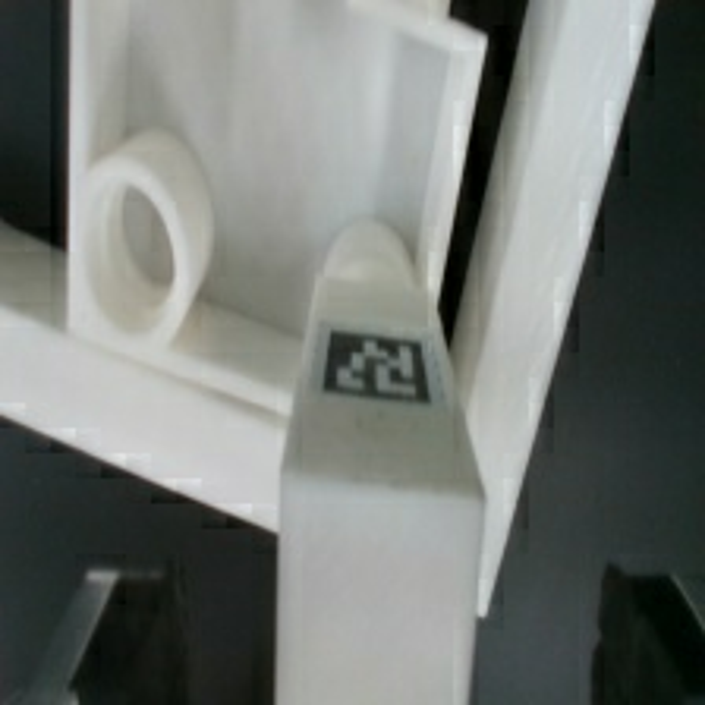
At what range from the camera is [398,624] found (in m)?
0.080

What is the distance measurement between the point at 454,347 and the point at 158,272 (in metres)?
0.102

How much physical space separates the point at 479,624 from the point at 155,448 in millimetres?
131

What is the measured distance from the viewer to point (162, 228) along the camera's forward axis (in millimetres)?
167

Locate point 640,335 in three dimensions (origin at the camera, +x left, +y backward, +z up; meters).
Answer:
(-0.099, -0.175, 0.002)

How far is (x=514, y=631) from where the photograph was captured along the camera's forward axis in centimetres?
20.4

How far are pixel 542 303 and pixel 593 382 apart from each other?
0.162ft

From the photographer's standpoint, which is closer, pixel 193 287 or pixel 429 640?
pixel 429 640

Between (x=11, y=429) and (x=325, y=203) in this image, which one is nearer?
(x=325, y=203)

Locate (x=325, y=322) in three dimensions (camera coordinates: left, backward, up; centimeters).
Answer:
(0.7, -11.5, 0.3)

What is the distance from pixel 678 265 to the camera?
0.556 ft

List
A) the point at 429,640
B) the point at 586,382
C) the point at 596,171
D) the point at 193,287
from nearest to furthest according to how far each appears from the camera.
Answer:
the point at 429,640 < the point at 596,171 < the point at 193,287 < the point at 586,382

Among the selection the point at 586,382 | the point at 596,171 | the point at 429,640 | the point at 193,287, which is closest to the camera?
the point at 429,640

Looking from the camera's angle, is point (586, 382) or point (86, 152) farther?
point (586, 382)

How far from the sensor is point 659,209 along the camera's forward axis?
0.542 feet

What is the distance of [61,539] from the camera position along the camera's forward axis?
196 mm

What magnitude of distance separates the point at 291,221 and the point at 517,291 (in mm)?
74

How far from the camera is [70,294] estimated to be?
0.490 ft

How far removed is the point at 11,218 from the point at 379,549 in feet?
0.509

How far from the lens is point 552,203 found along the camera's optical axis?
0.452ft

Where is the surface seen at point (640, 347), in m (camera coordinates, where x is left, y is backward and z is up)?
(-0.100, -0.176, 0.000)

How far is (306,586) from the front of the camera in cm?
7.8

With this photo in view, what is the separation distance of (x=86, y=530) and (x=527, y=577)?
6.82 inches
